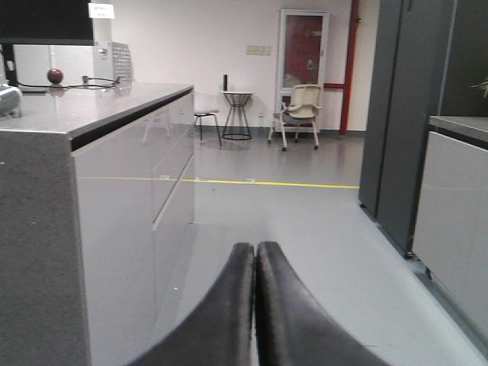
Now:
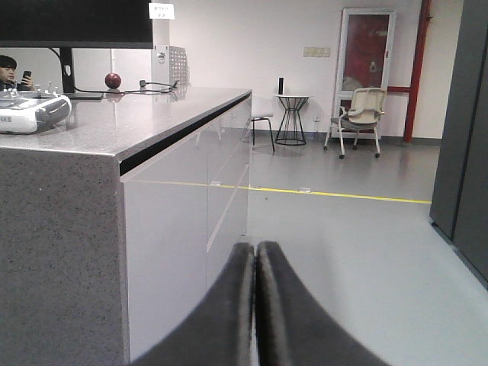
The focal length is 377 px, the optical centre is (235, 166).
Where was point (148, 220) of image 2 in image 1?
[96, 193]
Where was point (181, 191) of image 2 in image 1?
[126, 171]
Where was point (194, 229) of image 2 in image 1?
[139, 208]
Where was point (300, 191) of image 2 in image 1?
[245, 182]
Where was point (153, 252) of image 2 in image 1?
[102, 221]
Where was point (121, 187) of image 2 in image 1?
[73, 161]
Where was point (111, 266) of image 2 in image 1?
[65, 230]
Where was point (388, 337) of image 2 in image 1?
[319, 301]
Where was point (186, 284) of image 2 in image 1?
[134, 257]
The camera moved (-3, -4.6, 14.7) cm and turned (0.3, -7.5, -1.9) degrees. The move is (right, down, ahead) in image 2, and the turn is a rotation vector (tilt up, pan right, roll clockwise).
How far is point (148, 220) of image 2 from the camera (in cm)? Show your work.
Same point in image 1: (96, 193)
Lens distortion: small
With the camera's turn undone = (96, 193) rotated by (-0.3, 7.5, 1.9) degrees = (149, 190)
Parallax in y = 190 − 220 = -30 px
Pixels from centre = 190 − 166 = 24 px
Depth = (focal length × move down − pixels from centre × move ahead) / parallax = (377 × (-4.6) − 24 × 14.7) / (-30) = (-1734.2 − 352.8) / (-30) = -2087 / (-30) = 69.6 cm
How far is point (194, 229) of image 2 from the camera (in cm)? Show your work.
Same point in image 1: (139, 208)
Lens distortion: small
With the camera's turn undone = (139, 208) rotated by (-0.3, 7.5, 1.9) degrees = (189, 207)
Parallax in y = 207 − 229 = -22 px
Pixels from centre = 207 − 166 = 41 px
Depth = (focal length × move down − pixels from centre × move ahead) / parallax = (377 × (-4.6) − 41 × 14.7) / (-22) = (-1734.2 − 602.7) / (-22) = -2336.9 / (-22) = 106.2 cm
